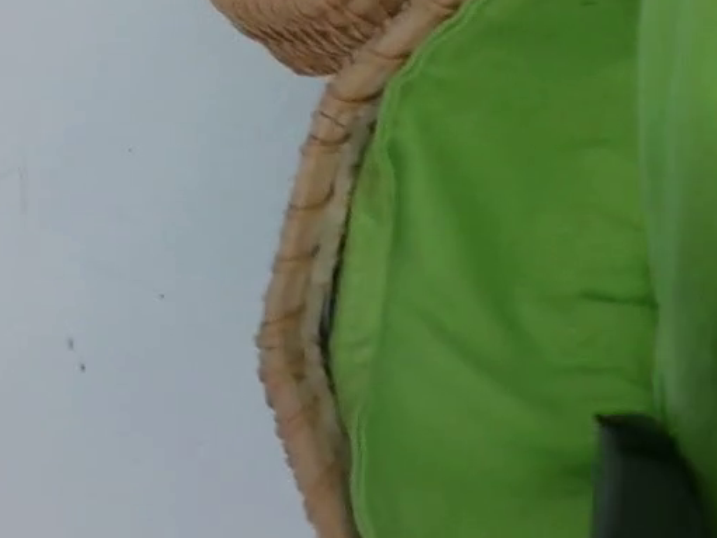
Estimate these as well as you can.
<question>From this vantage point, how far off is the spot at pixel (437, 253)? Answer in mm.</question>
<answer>240 mm</answer>
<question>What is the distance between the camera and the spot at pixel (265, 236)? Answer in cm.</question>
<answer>41.2 cm</answer>
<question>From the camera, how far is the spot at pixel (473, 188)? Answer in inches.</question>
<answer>9.6 in</answer>
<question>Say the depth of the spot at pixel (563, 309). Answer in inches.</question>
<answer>9.6 in</answer>
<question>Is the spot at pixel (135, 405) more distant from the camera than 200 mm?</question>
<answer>yes</answer>
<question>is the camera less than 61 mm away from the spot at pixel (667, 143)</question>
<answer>no</answer>
